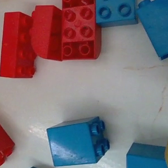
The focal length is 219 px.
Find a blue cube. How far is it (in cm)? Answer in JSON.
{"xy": [78, 141], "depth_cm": 17.3}
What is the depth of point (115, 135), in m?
0.19
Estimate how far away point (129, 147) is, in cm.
18.4
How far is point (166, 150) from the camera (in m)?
0.10
